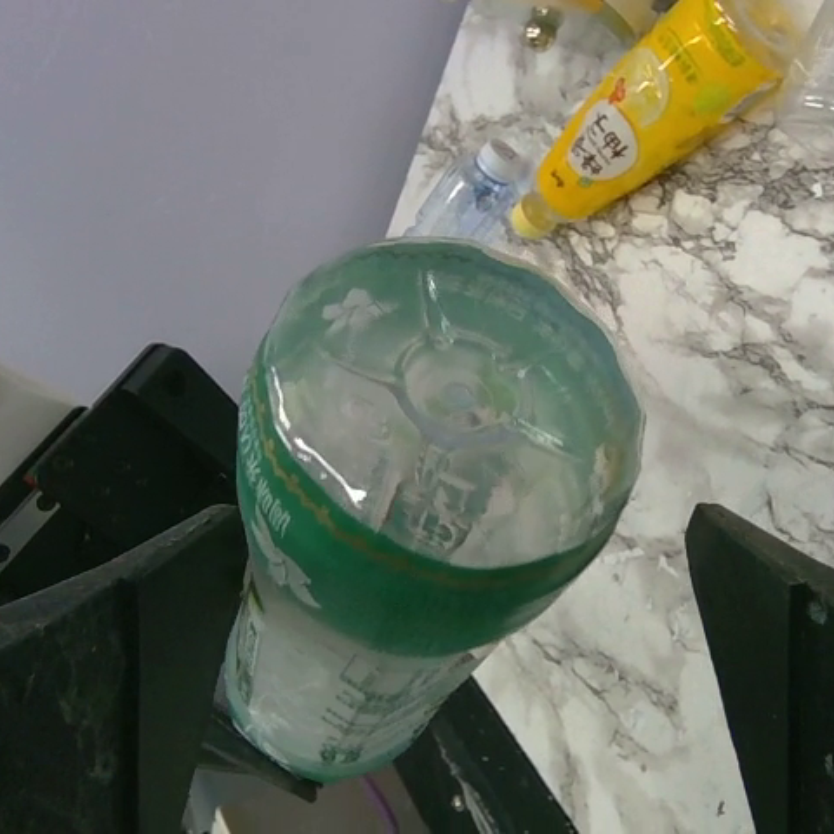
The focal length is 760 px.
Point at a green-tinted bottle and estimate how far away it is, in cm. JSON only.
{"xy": [443, 421], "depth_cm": 11.0}
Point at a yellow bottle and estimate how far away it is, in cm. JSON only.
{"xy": [699, 70], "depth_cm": 39.9}
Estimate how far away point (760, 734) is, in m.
0.110
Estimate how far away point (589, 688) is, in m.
0.476
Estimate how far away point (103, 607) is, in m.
0.095
